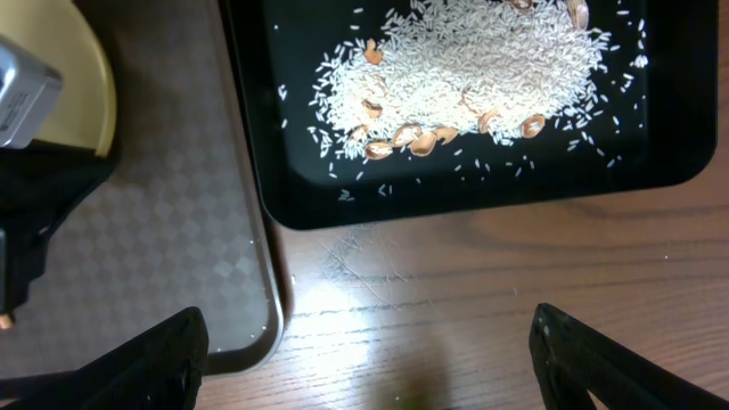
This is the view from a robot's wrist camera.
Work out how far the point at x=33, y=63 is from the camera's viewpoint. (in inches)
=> The camera sees the point at x=33, y=63 at a depth of 6.6 inches.
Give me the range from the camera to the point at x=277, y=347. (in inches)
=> The point at x=277, y=347 lies at roughly 11.0 inches from the camera.
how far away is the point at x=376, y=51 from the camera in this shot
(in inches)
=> In this image, the depth of the point at x=376, y=51 is roughly 9.9 inches.
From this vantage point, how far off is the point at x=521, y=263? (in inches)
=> Looking through the camera, the point at x=521, y=263 is about 10.8 inches away.
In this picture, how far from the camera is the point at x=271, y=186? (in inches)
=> Seen from the camera, the point at x=271, y=186 lies at a depth of 9.7 inches.
